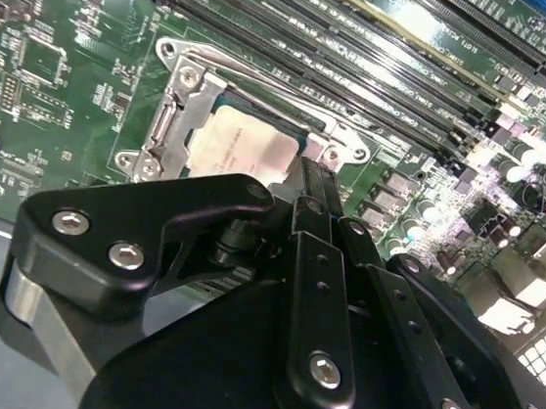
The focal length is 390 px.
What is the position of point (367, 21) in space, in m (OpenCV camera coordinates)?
(0.037, -0.072, 0.150)

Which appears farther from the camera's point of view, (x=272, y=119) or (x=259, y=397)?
(x=272, y=119)

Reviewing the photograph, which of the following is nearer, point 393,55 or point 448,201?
point 393,55

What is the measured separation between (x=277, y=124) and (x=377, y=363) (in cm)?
11.4

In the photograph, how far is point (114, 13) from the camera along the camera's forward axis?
15.4 centimetres

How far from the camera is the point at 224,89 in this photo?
0.536 feet

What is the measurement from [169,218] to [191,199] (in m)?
0.011

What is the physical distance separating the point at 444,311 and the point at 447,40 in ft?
0.362

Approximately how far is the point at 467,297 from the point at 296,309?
0.166m

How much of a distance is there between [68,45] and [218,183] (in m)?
0.107

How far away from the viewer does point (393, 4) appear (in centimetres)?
14.7

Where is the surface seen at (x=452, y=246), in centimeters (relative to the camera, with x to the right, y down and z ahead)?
(9.6, 2.2, 20.3)

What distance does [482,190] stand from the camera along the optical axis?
0.187 metres

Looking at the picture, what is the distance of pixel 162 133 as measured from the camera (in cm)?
17.2

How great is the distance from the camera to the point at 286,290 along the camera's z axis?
3.27 inches

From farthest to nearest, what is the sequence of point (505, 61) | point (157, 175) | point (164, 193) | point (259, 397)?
point (157, 175), point (505, 61), point (164, 193), point (259, 397)

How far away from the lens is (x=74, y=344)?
0.208 feet

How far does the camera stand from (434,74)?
6.28 inches

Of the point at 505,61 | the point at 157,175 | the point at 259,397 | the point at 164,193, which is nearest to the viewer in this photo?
the point at 259,397

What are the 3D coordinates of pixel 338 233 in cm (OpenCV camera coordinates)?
(2.1, 0.9, 12.2)

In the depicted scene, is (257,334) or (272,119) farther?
(272,119)

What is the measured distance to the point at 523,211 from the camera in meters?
0.191

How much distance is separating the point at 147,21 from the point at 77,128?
0.060 m
